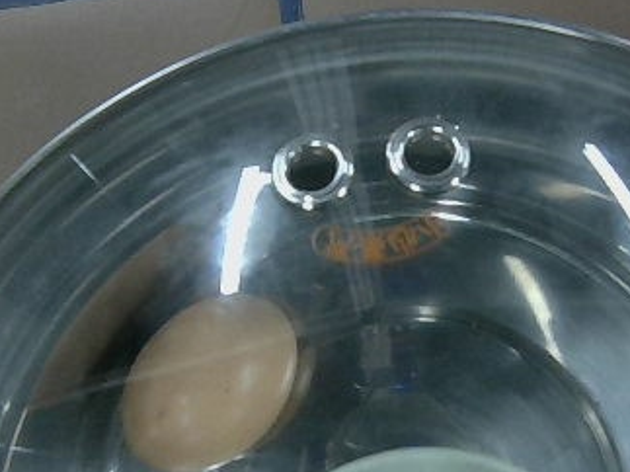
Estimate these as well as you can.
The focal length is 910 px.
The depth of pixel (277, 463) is 25.5 cm.
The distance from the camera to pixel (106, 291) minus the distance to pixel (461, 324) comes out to -3.5 cm.
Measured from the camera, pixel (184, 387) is 24.4 cm away.
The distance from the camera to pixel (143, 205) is 20.8 cm.
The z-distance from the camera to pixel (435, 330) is 25.1 cm.
